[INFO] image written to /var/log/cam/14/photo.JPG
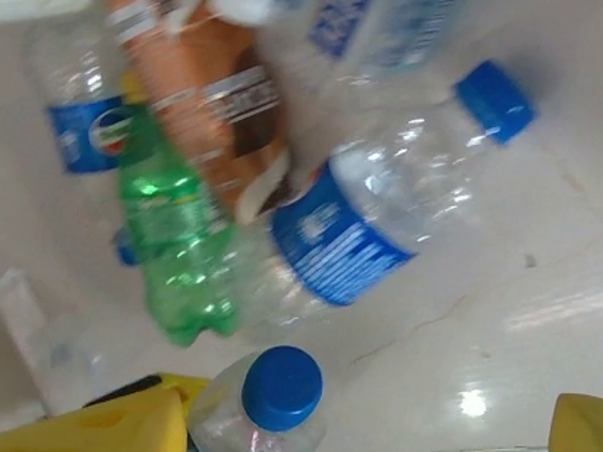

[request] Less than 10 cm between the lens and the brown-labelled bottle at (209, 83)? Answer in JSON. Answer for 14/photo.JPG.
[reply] {"estimate": false}
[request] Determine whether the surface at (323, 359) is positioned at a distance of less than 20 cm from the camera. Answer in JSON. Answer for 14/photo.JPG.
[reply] {"estimate": false}
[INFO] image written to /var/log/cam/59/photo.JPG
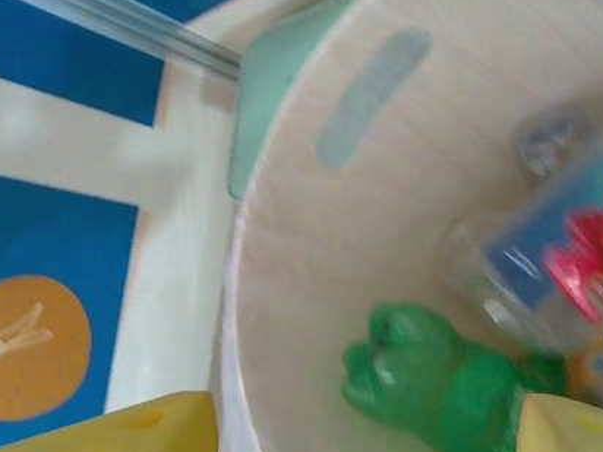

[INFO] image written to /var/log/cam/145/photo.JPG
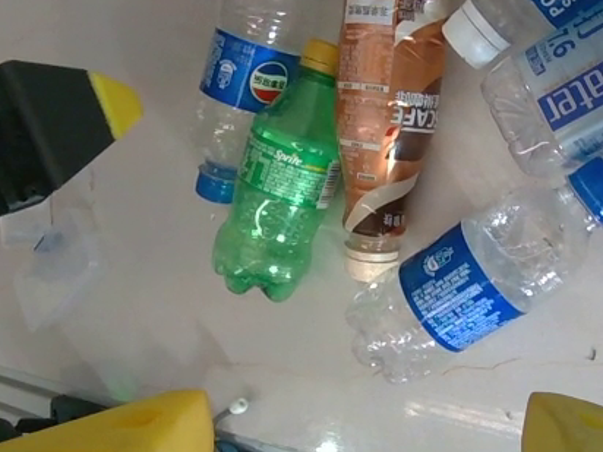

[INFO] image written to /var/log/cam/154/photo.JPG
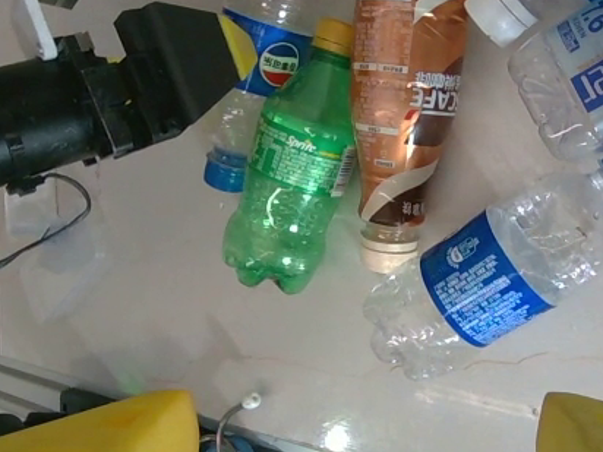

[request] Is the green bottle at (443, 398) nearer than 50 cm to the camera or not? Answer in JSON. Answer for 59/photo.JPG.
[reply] {"estimate": true}
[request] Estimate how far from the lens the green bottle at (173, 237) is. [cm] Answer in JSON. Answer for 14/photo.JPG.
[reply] {"estimate_cm": 31.9}
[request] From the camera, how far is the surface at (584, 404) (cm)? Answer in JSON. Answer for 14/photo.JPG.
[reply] {"estimate_cm": 8.1}
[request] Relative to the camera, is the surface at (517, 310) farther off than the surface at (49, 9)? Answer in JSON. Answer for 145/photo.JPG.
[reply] {"estimate": false}
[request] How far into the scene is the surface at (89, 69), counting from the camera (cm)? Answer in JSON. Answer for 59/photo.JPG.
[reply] {"estimate_cm": 74.2}
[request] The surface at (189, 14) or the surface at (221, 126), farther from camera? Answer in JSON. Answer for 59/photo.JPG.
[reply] {"estimate": "surface at (221, 126)"}
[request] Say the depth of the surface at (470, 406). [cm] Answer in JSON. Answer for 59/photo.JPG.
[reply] {"estimate_cm": 27.2}
